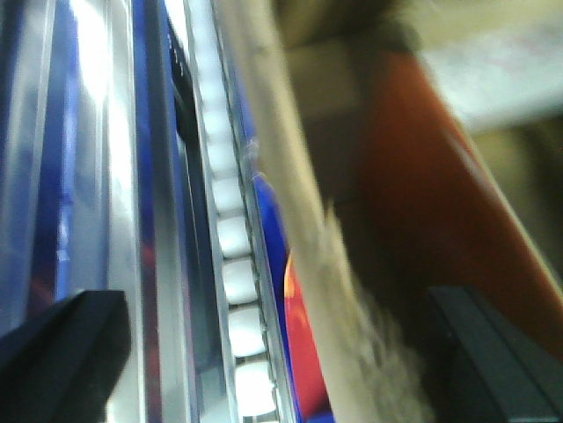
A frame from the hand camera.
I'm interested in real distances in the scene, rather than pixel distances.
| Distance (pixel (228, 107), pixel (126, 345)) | 303 millimetres. |
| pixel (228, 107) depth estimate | 388 millimetres. |
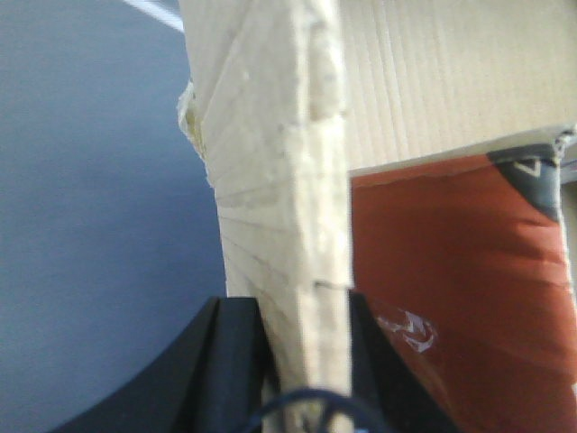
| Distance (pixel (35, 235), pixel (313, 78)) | 476 millimetres. |
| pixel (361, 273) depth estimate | 221 millimetres. |
